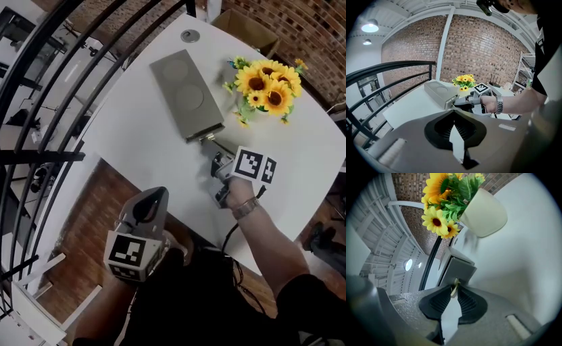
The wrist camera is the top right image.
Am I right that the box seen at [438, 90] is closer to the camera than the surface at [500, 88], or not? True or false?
True.
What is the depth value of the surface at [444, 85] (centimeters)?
Approx. 38.2 cm.
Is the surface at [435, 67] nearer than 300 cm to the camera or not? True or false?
True.
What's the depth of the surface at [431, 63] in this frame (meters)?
Approx. 1.024 m.
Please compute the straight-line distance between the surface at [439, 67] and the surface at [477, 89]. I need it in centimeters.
Approx. 101.9 cm.
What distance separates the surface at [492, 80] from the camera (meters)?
Approx. 1.107 m.
